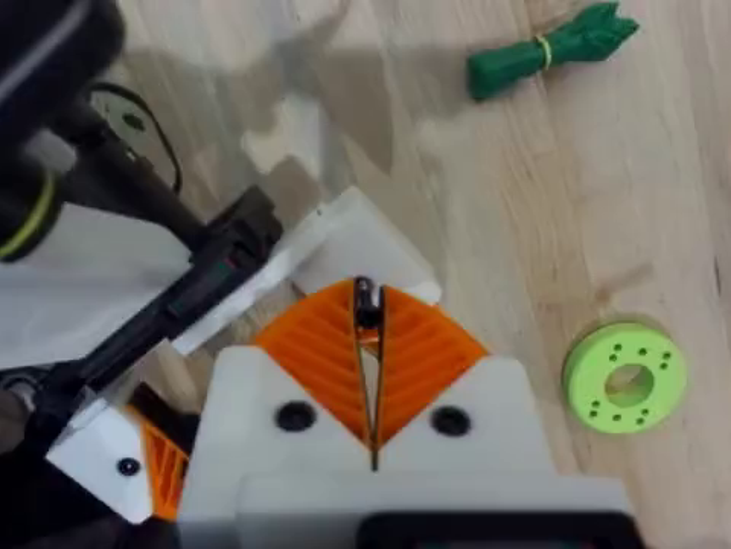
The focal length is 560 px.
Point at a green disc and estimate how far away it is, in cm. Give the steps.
Position in the image: (625, 375)
Endpoints: (575, 411), (674, 345)
Apparent size = sqrt((674 - 575)^2 + (411 - 345)^2) = 119 px
Physical size: about 8.6 cm
Distance = focal length * physical size / apparent size = 560 * 8.6 / 119 = 40.5 cm
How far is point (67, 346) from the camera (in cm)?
18.3
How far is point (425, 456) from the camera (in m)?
0.126
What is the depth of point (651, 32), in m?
0.357
